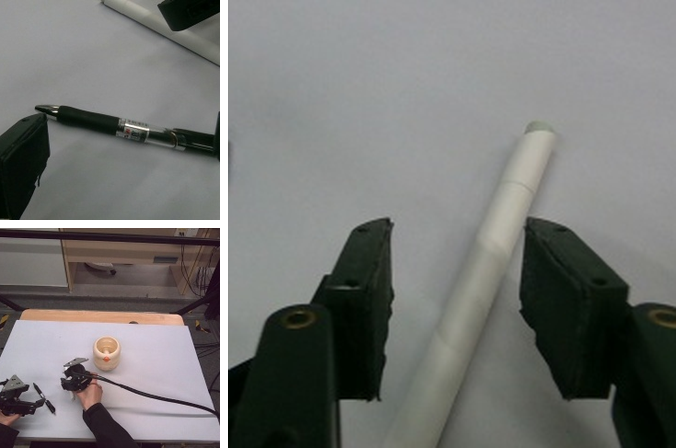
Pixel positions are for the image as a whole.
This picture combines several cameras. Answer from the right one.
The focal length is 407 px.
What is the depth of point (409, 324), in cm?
12.6
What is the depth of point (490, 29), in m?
0.184
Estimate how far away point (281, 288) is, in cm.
13.8
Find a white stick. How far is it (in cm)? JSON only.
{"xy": [491, 271], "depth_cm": 12.1}
